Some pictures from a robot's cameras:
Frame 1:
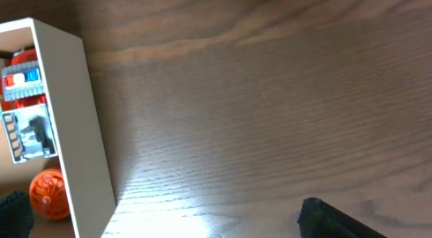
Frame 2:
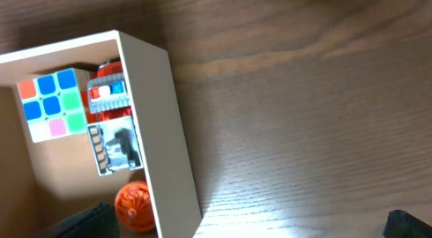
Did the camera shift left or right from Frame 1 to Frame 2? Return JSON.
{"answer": "left"}

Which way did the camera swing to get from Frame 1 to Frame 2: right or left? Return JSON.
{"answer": "left"}

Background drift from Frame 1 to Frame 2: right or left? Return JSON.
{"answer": "right"}

